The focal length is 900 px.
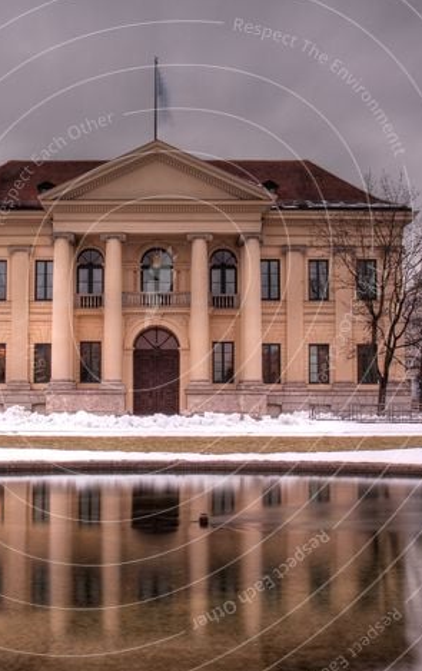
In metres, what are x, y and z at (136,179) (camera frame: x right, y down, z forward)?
(-4.24, -8.89, 50.82)

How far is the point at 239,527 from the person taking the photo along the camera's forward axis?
1574 cm

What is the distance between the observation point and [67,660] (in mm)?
7746

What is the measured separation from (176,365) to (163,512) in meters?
35.8

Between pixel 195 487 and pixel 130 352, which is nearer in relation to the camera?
pixel 195 487

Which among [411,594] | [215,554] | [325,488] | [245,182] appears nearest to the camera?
[411,594]

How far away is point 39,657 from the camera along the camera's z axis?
25.7 feet

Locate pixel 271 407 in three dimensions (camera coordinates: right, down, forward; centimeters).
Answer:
(345, 412, 5208)

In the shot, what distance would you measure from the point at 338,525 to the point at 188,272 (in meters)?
38.9

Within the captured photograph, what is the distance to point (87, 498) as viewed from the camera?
1949cm

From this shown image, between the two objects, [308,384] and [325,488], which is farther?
[308,384]

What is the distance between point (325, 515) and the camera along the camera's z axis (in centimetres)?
1727

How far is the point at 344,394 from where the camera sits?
52661 mm

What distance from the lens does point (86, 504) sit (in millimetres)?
18573

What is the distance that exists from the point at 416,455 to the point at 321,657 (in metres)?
20.5

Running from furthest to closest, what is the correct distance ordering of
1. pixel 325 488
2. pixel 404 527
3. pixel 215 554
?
pixel 325 488, pixel 404 527, pixel 215 554

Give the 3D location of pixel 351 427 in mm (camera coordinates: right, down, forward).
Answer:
(6194, 4052, 40184)

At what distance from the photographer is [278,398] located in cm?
5232

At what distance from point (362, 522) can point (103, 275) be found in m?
38.6

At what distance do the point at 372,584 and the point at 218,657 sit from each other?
376 cm

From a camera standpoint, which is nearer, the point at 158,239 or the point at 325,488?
the point at 325,488

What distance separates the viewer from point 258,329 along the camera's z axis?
51929 mm

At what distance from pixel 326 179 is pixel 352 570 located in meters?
48.9
